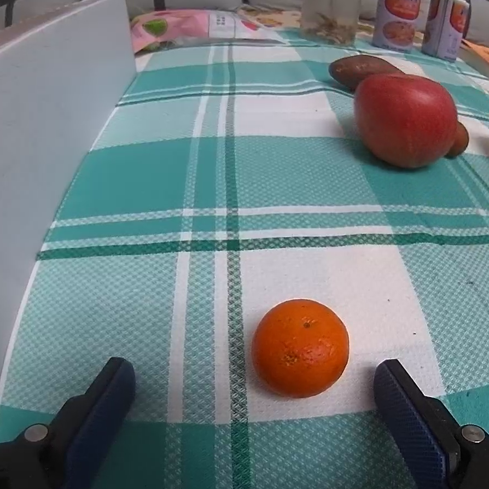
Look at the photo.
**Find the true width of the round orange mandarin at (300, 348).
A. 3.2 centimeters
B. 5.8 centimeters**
A.

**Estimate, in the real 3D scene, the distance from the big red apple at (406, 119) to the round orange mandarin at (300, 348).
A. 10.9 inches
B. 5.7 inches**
B.

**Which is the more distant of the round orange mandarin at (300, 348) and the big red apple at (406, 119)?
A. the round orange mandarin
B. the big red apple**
B.

